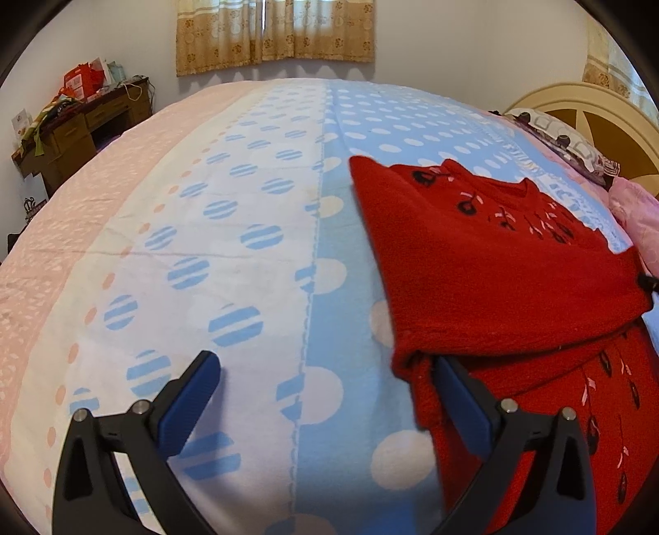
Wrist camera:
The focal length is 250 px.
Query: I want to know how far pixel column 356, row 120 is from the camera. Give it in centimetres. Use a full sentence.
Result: From the lens, pixel column 356, row 120 is about 36.0 cm away.
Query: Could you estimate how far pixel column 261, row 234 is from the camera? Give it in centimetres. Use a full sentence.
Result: Pixel column 261, row 234 is at a depth of 17.2 cm.
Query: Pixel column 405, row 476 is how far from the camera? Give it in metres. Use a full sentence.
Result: The range from the camera to pixel column 405, row 476 is 0.077 m.
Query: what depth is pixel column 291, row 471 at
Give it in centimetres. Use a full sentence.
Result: The estimated depth of pixel column 291, row 471 from the camera is 8.1 cm.
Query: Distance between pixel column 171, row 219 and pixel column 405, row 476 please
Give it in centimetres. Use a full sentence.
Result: In the real scene, pixel column 171, row 219 and pixel column 405, row 476 are separated by 23.6 cm, point to point.
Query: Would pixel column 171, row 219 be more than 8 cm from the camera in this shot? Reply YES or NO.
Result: YES.
